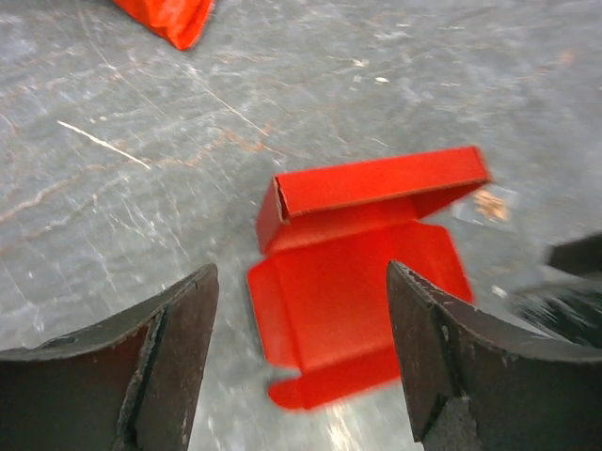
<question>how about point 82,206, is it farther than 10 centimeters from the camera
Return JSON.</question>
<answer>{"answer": true}</answer>
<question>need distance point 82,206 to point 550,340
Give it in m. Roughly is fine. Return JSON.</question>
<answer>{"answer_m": 0.26}</answer>
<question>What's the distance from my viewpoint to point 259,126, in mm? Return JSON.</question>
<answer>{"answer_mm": 284}</answer>
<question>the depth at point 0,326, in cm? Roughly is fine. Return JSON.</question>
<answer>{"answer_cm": 21}</answer>
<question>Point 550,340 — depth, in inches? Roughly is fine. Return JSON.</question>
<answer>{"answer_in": 3}</answer>
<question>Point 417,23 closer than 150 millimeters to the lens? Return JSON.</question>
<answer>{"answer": false}</answer>
